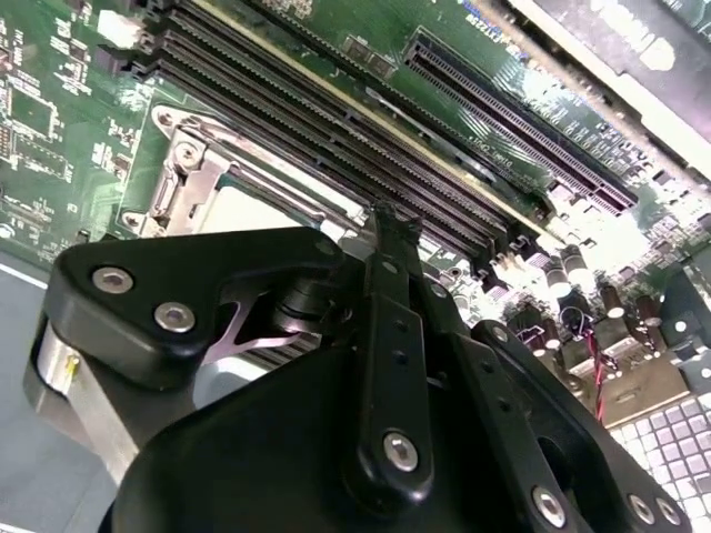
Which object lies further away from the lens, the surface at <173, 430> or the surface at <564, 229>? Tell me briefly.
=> The surface at <564, 229> sits farther back.
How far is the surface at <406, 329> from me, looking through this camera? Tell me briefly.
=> Roughly 9.1 cm.
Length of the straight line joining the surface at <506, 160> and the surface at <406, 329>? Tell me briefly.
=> 8.6 cm or so.
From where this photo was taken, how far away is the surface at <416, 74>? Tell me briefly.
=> That's 13.4 cm.
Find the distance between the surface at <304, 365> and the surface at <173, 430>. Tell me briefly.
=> The distance is about 2.6 cm.
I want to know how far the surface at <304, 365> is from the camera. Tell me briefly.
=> Roughly 7.9 cm.
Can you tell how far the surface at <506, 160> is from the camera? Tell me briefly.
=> About 15.0 cm from the camera.
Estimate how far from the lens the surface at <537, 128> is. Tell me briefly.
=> I'd say 13.0 cm.
